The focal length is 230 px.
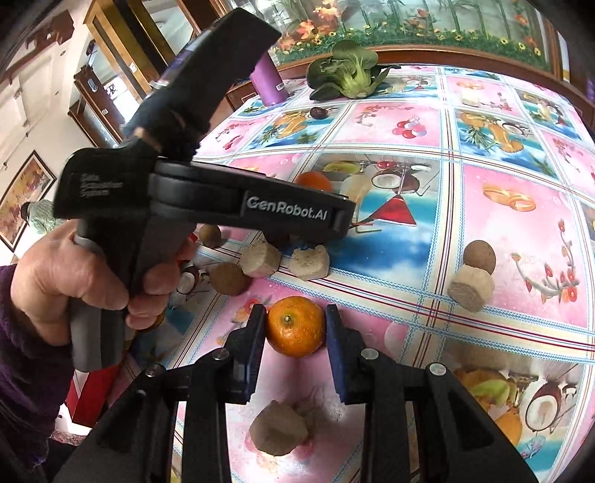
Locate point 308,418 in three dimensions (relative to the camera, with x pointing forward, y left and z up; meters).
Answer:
(0.097, -0.007, -0.088)

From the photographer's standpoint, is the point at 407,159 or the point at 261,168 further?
the point at 261,168

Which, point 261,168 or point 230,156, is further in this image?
point 230,156

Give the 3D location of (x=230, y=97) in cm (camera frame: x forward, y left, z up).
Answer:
(117.7, 41.2, 97.9)

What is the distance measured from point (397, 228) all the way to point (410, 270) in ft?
0.11

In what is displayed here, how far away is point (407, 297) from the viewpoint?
11.7 cm

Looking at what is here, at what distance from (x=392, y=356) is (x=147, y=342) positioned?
0.20 m

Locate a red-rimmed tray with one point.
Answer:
(93, 390)

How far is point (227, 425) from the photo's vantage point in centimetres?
10.5

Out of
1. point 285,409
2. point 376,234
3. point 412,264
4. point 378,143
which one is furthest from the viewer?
point 378,143

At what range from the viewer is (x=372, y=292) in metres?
0.13

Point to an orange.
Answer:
[312, 182]

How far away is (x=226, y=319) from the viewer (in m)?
0.15

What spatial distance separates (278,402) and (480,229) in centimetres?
16.8

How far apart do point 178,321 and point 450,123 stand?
346 mm

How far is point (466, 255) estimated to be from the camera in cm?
10.0

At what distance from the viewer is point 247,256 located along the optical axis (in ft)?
0.53

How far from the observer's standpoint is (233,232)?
8.21 inches

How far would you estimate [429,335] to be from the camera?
0.329 feet
